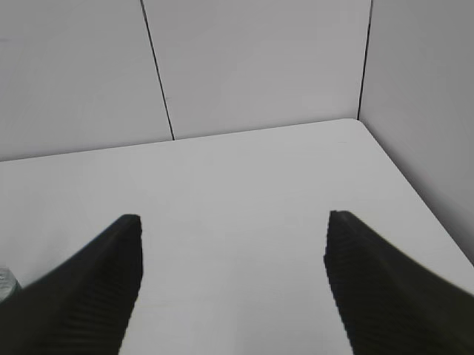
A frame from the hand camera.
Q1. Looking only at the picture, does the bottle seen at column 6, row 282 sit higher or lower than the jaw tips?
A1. lower

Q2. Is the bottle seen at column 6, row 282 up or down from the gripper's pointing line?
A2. down

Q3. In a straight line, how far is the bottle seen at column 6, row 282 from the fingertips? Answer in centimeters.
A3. about 35.9cm

